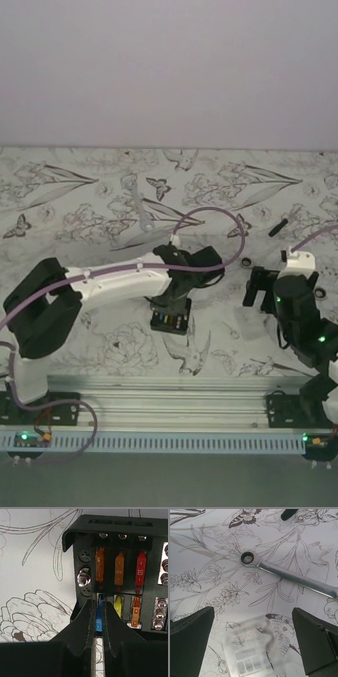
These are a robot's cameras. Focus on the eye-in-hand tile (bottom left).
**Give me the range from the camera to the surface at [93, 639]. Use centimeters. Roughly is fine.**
Roughly 9 cm from the viewpoint.

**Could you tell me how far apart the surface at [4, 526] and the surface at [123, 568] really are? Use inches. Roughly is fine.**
Close to 4 in.

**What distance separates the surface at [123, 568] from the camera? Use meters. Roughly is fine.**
0.14 m.

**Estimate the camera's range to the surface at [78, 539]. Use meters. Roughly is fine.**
It's roughly 0.14 m from the lens.

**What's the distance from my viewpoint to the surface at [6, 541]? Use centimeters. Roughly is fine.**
I'd say 18 cm.

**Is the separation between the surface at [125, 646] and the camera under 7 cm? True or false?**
True.

